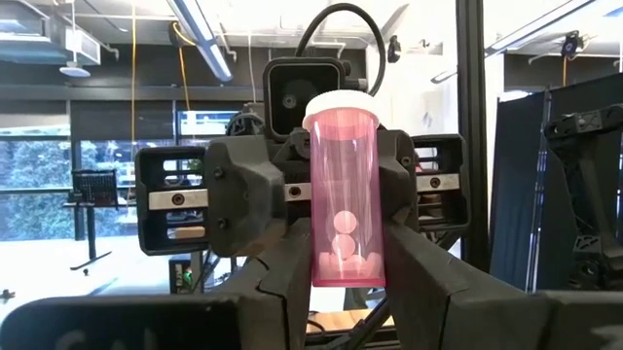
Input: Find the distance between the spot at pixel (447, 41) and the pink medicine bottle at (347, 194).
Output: 16.6 ft
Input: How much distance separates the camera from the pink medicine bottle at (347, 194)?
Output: 0.3 ft
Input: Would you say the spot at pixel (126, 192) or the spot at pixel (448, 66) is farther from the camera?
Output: The spot at pixel (448, 66)
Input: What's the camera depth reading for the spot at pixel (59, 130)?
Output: 12.8 ft
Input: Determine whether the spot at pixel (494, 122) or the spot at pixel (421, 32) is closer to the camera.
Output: The spot at pixel (494, 122)
